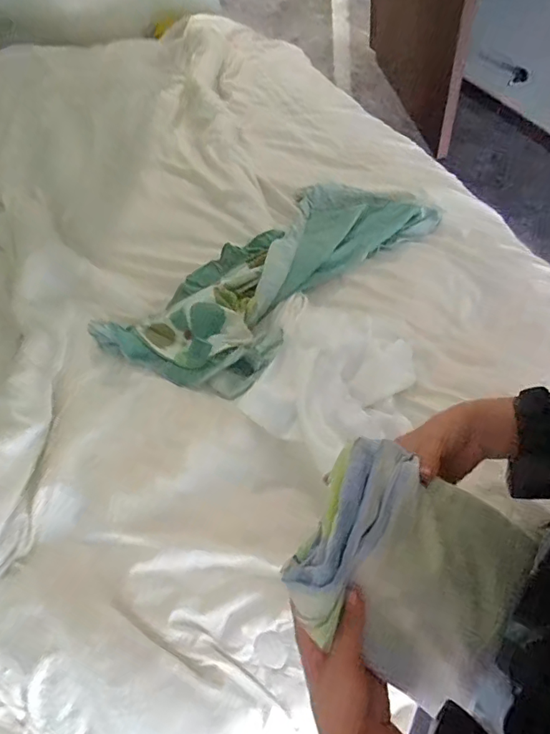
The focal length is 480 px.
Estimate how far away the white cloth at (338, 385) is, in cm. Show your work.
Edges: (272, 360), (410, 428)
Real span ≈ 27.6 cm
Span in pixels = √((410 - 272)² + (428 - 360)²) = 154 px
Depth = focal length · real span / span in pixels = 480 · 27.6 / 154 = 86.0 cm
